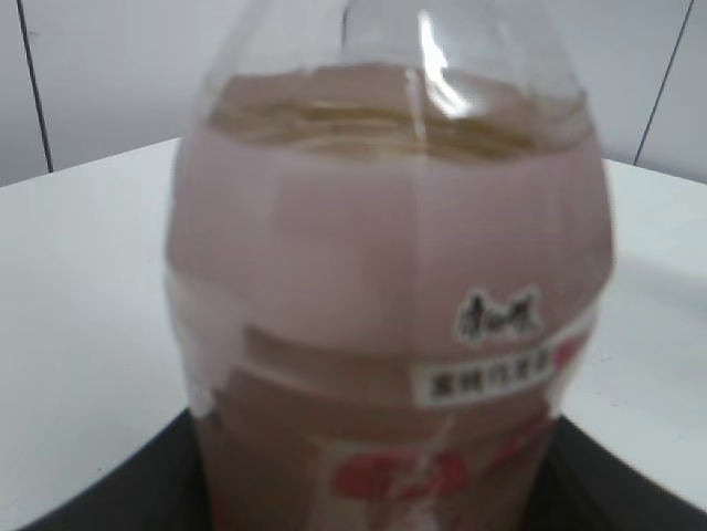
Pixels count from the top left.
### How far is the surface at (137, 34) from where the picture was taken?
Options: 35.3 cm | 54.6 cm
54.6 cm

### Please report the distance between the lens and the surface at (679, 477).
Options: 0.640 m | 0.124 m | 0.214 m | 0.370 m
0.214 m

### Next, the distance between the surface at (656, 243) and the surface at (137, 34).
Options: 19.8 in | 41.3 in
19.8 in

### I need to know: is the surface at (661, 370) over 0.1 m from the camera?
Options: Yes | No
Yes

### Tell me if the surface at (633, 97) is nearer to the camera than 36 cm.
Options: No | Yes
No

